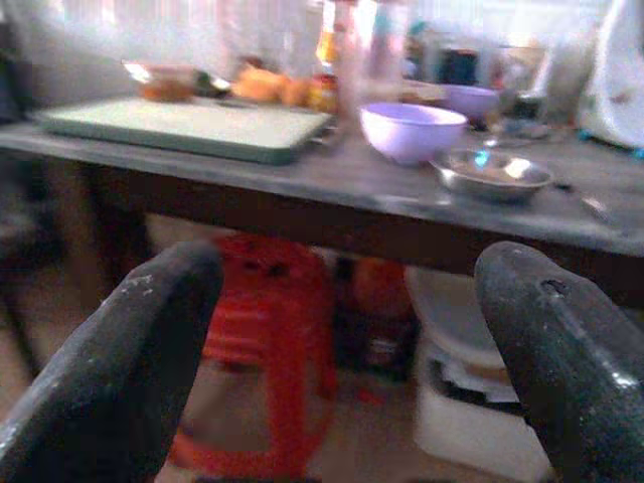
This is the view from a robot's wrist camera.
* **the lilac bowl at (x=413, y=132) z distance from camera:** 496 millimeters
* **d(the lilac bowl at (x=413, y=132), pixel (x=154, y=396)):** 478 millimeters
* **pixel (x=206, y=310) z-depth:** 89 millimeters
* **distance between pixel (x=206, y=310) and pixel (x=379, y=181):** 414 millimeters
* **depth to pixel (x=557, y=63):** 900 millimeters
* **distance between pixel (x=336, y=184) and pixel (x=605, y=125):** 565 millimeters
